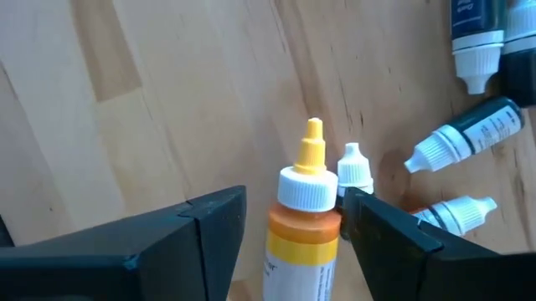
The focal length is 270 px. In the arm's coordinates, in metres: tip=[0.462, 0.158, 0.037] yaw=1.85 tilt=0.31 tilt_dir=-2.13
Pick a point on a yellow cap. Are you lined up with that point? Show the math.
Yellow cap: at (310, 165)
Where the gripper would land: (300, 194)
Offset right in the picture ≈ 0.003 m
Offset up in the picture ≈ 0.012 m
Picture right, in the arm's axes = (cos(yaw), sin(yaw)) = (cos(1.85), sin(1.85)) = (-0.276, 0.961)
Picture up, in the arm's axes = (-sin(yaw), cos(yaw)) = (-0.961, -0.276)
Move = offset right * picture right + offset up * picture up = 0.003 * (-0.276, 0.961) + 0.012 * (-0.961, -0.276) = (-0.012, 0.000) m
Target = tip + move = (0.462, 0.158) + (-0.012, 0.000) = (0.450, 0.158) m
Length of the move = sqrt((-0.012)^2 + 0.000^2) = 0.012 m
Lined up (within 0.02 m)? 0.012 < 0.02, so yes
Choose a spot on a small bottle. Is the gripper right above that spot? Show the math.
Small bottle: at (492, 121)
Where the gripper would land: (300, 194)
Offset right in the picture ≈ 0.078 m
Offset up in the picture ≈ 0.031 m
Picture right, in the arm's axes = (cos(yaw), sin(yaw)) = (cos(1.85), sin(1.85)) = (-0.276, 0.961)
Picture up, in the arm's axes = (-sin(yaw), cos(yaw)) = (-0.961, -0.276)
Move = offset right * picture right + offset up * picture up = 0.078 * (-0.276, 0.961) + 0.031 * (-0.961, -0.276) = (-0.051, 0.066) m
Target = tip + move = (0.462, 0.158) + (-0.051, 0.066) = (0.411, 0.224) m
Length of the move = sqrt((-0.051)^2 + 0.066^2) = 0.083 m
Lined up (within 0.02 m)? 0.083 >= 0.02, so no
